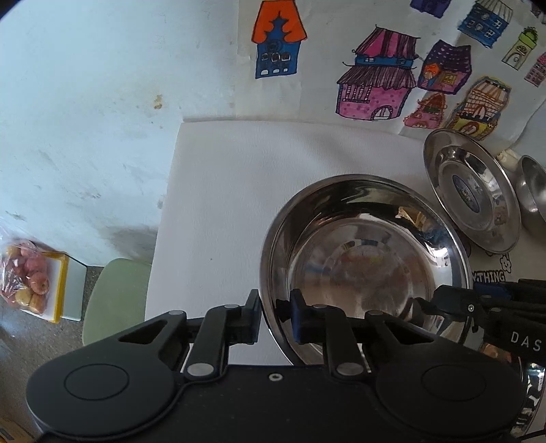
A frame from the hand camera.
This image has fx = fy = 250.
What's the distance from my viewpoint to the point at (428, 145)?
221mm or so.
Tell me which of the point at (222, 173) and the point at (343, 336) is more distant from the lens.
That's the point at (222, 173).
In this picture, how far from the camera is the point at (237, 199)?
Around 206mm.
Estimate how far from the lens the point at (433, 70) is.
It's about 172mm away.
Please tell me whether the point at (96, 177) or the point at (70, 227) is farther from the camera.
The point at (70, 227) is the farther one.
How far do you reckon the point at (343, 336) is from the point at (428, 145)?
Straight line: 238mm.
